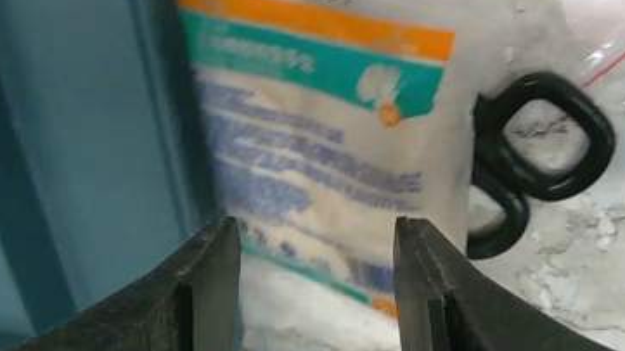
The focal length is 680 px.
Prompt: what sideways move puts the gripper in line with the flat white pouch at pixel (310, 109)?
Response: left 0.2 cm

Prompt: remaining TCP advance to the flat white pouch at pixel (310, 109)?
Response: 3.3 cm

